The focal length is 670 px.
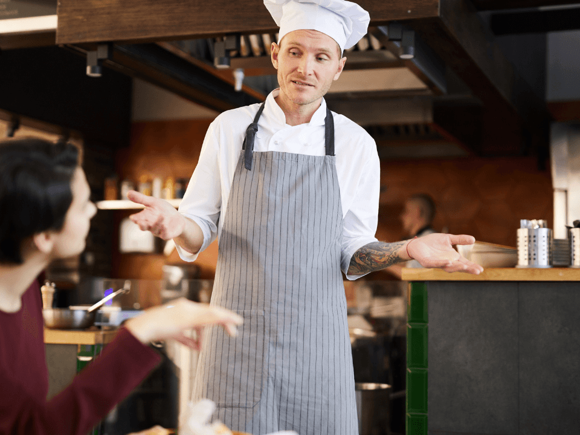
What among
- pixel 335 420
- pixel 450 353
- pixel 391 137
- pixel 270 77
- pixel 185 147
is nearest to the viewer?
pixel 335 420

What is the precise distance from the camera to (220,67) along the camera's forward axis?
3.09 metres

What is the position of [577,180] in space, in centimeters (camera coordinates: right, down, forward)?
(214, -27, 497)

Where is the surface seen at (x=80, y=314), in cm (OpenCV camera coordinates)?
(-97, 45, 311)

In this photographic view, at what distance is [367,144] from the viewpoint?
5.72 ft

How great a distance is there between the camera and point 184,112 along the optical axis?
6.42 metres

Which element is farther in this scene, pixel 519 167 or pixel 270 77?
pixel 519 167

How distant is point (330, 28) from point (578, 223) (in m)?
1.46

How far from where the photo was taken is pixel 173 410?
3.27m

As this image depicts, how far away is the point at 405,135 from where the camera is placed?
16.7 feet

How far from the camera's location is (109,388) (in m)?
0.82

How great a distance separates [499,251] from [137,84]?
476cm

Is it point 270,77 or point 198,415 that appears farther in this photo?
point 270,77

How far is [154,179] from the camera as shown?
6.24 m

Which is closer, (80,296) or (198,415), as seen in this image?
(198,415)

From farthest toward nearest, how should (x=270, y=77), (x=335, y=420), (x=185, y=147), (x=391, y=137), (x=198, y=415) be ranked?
(x=185, y=147), (x=391, y=137), (x=270, y=77), (x=335, y=420), (x=198, y=415)

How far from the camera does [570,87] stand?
5.58 metres

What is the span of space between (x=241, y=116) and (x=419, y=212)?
12.1 ft

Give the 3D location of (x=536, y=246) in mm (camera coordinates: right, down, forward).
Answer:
(951, 113, 2584)

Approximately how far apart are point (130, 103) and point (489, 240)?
3609 millimetres

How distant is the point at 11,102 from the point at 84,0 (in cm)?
222

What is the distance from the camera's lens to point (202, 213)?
1.71 metres

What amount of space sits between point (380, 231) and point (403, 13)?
3468mm
